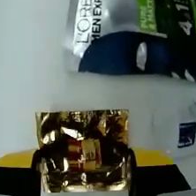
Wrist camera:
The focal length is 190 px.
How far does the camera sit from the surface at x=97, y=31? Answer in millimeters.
Somewhere near 150 mm.
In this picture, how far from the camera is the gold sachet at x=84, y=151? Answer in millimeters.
I'd say 129 mm.
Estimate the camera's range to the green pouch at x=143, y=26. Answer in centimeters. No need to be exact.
Estimated at 16 cm.
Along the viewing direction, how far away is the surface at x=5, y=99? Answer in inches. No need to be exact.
6 in or so.
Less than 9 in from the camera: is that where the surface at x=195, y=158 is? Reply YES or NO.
YES
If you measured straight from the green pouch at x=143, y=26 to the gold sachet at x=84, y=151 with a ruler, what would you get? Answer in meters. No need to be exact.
About 0.12 m.
